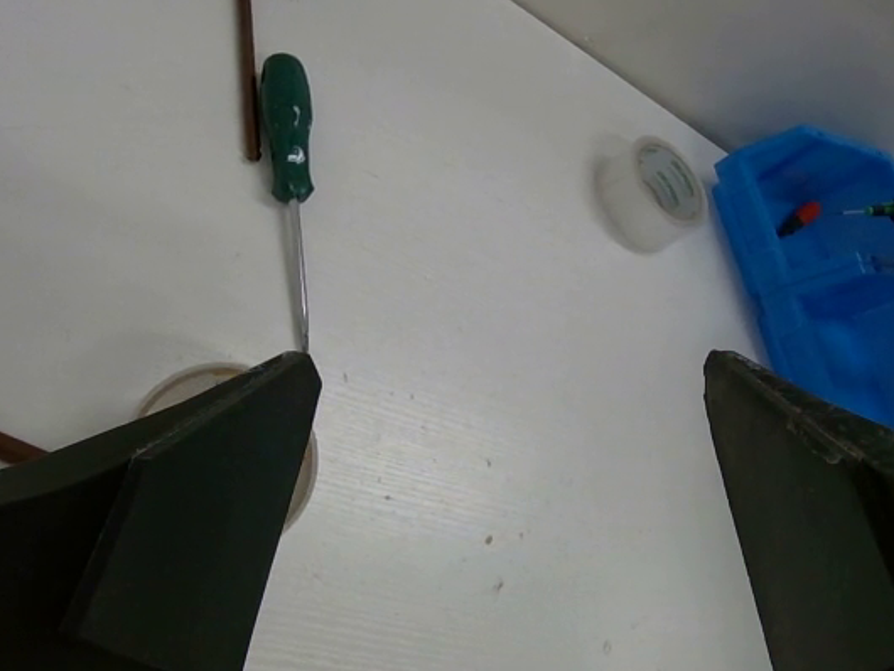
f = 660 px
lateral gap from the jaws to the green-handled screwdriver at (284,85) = 5.7 in left
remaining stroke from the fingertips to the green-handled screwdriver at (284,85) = 10.8 in
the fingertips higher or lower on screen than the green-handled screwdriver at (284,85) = lower
